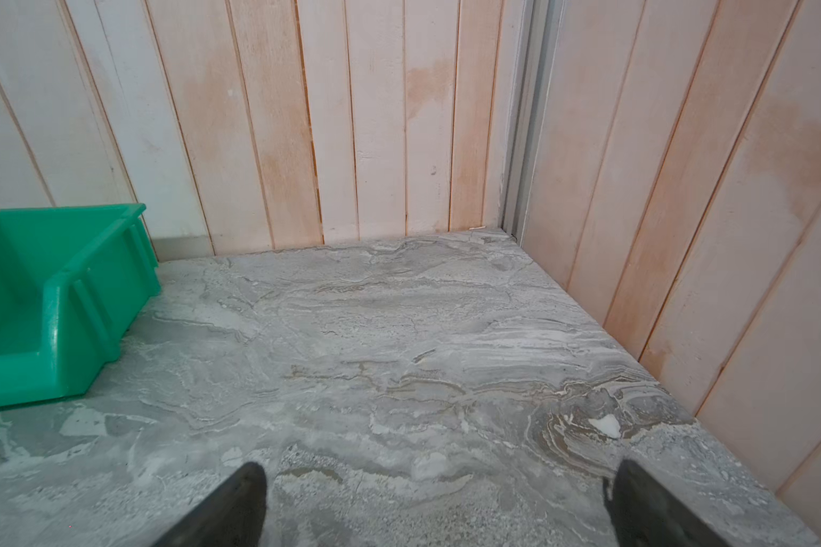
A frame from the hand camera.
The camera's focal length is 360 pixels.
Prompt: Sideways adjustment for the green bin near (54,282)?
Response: Left: 0.251 m.

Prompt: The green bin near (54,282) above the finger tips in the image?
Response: Yes.

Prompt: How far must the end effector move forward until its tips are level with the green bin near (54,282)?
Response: 0.151 m.

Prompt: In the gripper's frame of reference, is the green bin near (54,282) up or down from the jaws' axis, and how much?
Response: Down: 0.021 m.

